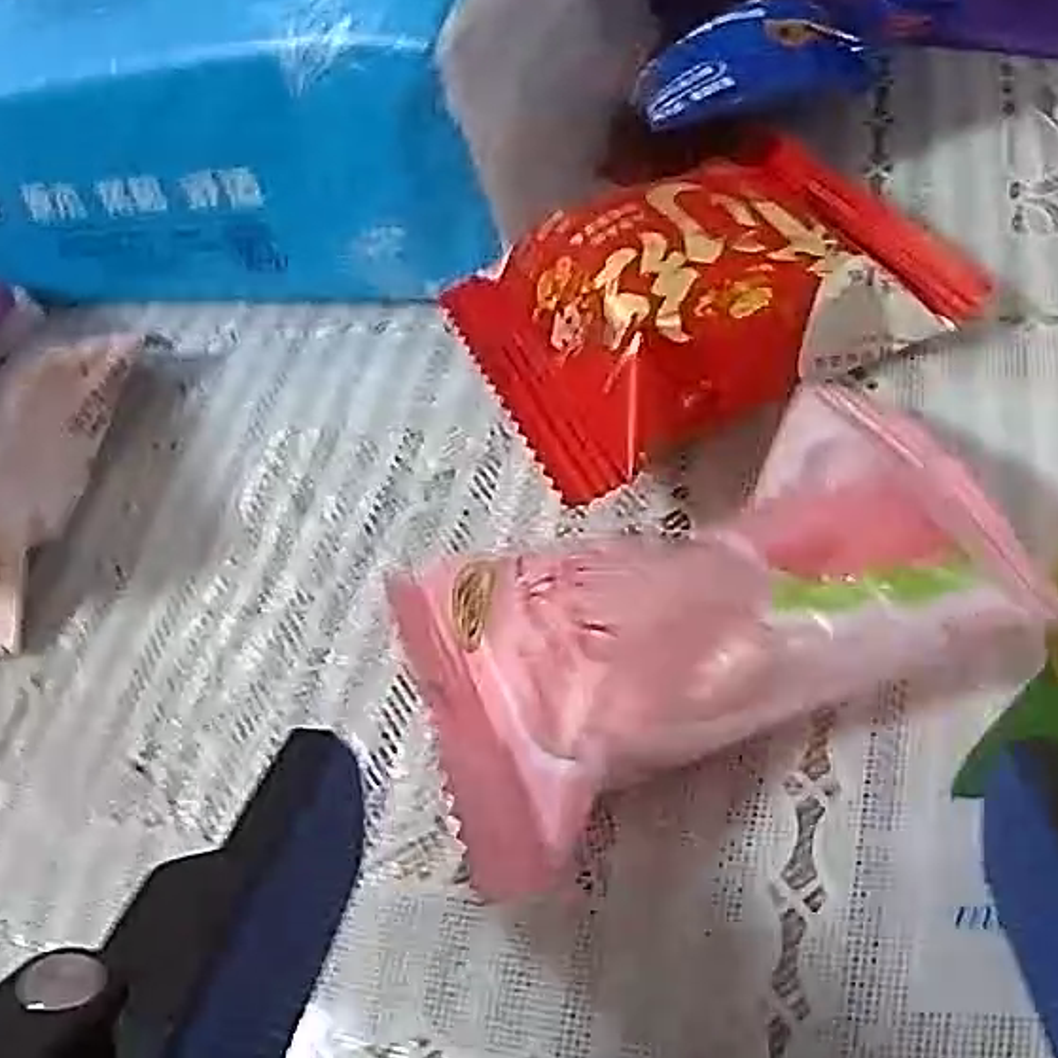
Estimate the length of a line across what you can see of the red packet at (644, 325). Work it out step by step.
Physical size ≈ 6.8 cm
Edges: (497, 396), (895, 206)
Size in the image = √((895 - 497)² + (396 - 206)²) = 441 px
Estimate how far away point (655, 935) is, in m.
0.126
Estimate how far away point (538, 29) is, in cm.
19.3
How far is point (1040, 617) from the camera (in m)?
0.137
